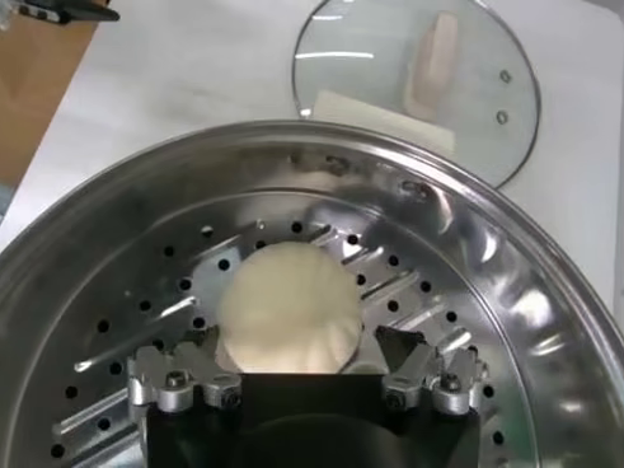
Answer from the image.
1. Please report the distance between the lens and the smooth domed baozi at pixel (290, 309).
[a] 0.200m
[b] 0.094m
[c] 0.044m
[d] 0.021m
[a]
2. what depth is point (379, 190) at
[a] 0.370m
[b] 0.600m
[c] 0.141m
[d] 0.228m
[d]
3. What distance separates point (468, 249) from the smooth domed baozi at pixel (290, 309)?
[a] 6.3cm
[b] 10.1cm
[b]
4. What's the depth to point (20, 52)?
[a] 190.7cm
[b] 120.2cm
[b]
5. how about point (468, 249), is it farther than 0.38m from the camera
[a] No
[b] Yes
[a]
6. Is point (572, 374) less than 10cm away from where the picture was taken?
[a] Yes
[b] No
[b]
